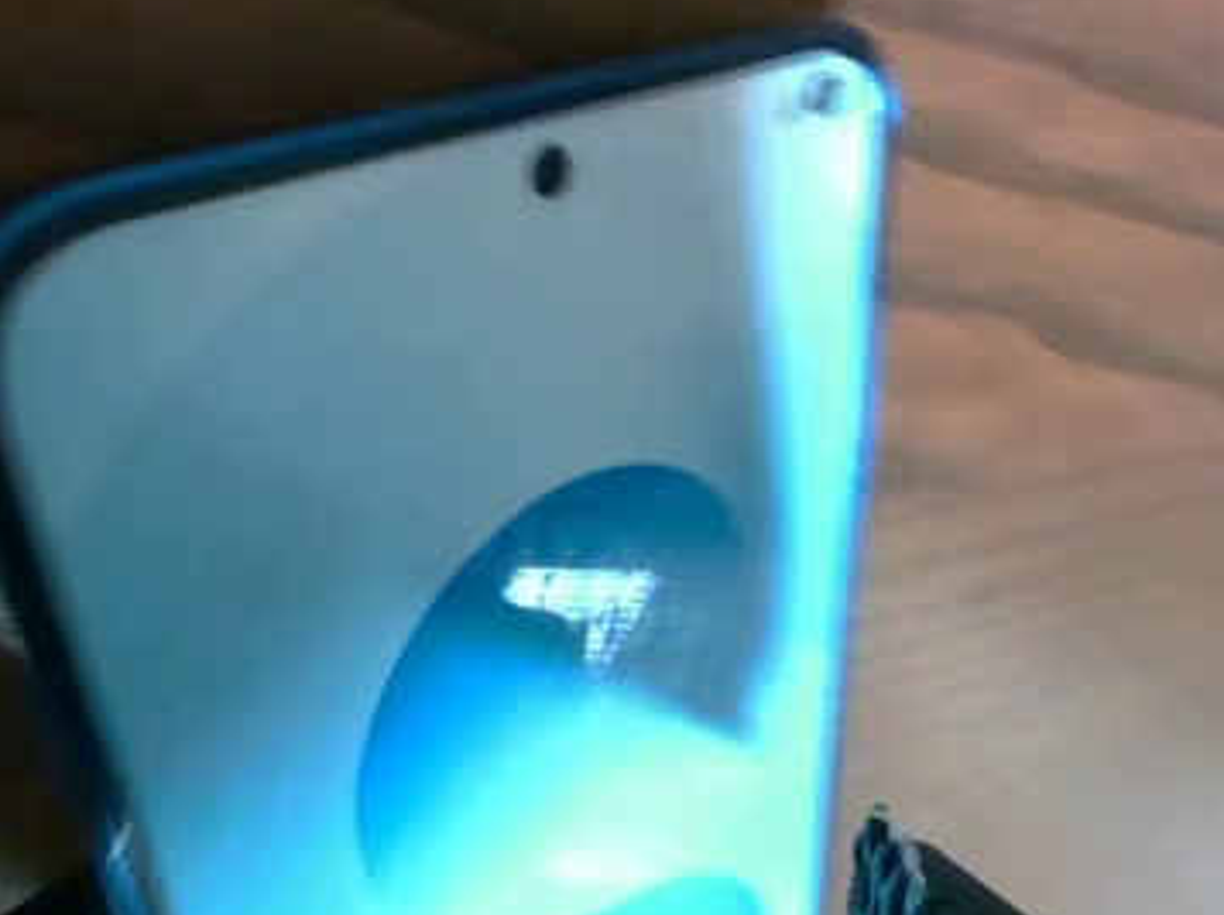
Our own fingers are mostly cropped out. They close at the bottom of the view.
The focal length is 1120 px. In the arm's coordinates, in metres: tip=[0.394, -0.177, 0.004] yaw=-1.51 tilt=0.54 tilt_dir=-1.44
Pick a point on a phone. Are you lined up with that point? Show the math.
Phone: pixel (406, 375)
Spot straight below the gripper: (500, 882)
Offset right in the picture: about -0.007 m
Offset up in the picture: about 0.047 m
Picture right, in the arm's axes = (cos(yaw), sin(yaw)) = (cos(-1.51), sin(-1.51)) = (0.061, -0.998)
Picture up, in the arm's axes = (-sin(yaw), cos(yaw)) = (0.998, 0.061)
Move = offset right * picture right + offset up * picture up = -0.007 * (0.061, -0.998) + 0.047 * (0.998, 0.061) = (0.046, 0.010) m
New position = tip + move = (0.394, -0.177) + (0.046, 0.010) = (0.440, -0.167) m
Length of the move = sqrt(0.046^2 + 0.010^2) = 0.047 m
Lined up (within 0.02 m)? 0.047 >= 0.02, so no
